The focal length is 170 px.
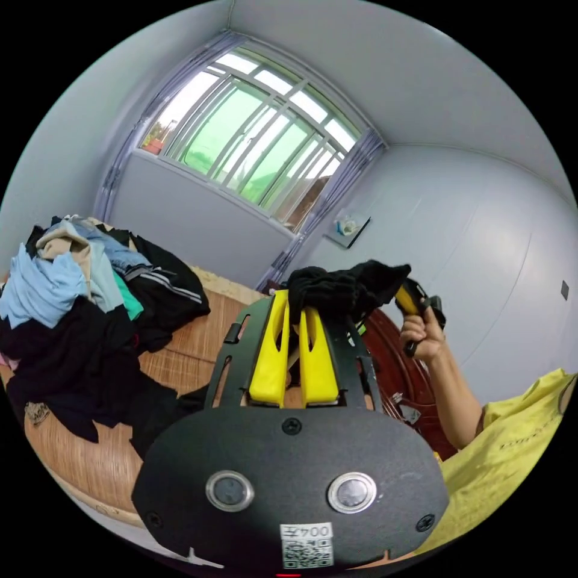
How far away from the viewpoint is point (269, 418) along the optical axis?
48 mm

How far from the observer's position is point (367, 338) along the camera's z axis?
1438 mm
